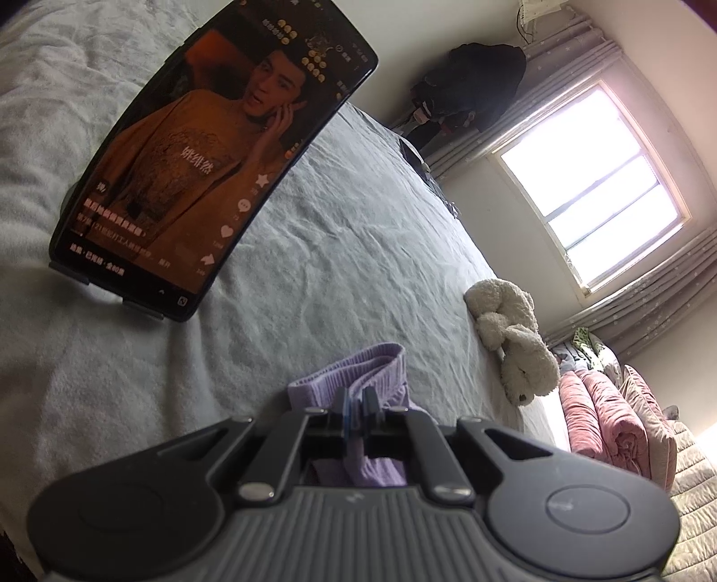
### Please report the distance between the lens and the surface at (138,269).
A: 6.4 centimeters
B: 11.6 centimeters
B

### Please report the distance between the lens and the surface at (279,220).
A: 57.2 centimeters
B: 12.8 centimeters
C: 6.1 centimeters
D: 27.1 centimeters
D

### Please report the distance between the lens and the surface at (93,134).
A: 8.0 centimeters
B: 14.0 centimeters
B

